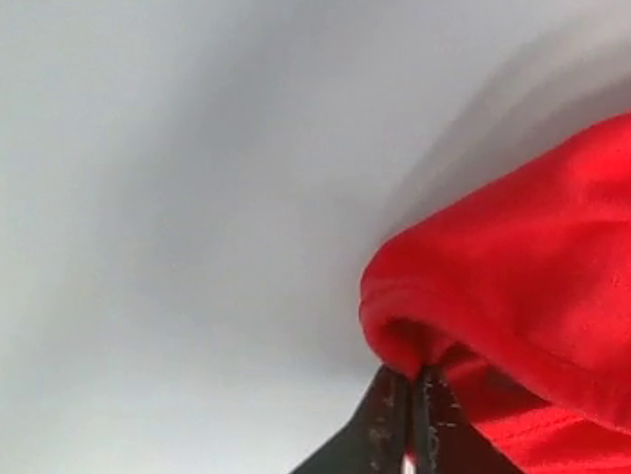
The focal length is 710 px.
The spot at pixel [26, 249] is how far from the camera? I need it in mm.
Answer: roughly 150 millimetres
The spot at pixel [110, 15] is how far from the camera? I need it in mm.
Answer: roughly 139 millimetres
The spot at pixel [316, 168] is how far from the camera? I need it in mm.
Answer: roughly 146 millimetres
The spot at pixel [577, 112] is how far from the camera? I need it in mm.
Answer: roughly 142 millimetres
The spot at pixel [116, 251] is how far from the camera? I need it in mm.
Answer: roughly 150 millimetres
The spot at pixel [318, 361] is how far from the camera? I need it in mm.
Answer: roughly 155 millimetres
